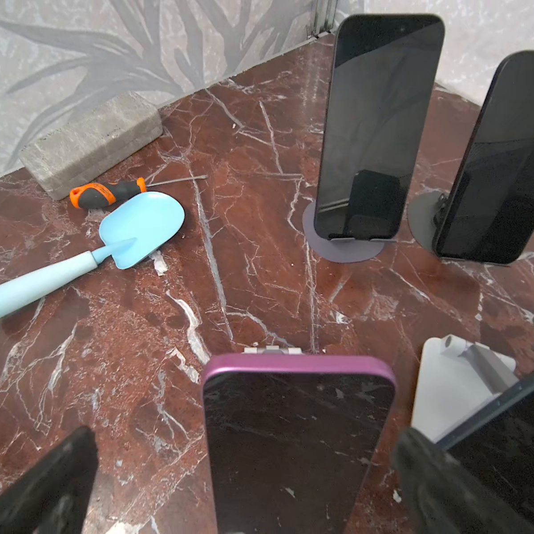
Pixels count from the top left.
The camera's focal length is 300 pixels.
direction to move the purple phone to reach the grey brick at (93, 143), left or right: left
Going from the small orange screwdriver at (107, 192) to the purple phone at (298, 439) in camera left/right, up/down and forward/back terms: 17.0 cm right, 14.2 cm down and 20.9 cm back.
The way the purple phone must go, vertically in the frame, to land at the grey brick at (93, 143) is up.
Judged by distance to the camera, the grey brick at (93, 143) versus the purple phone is farther.
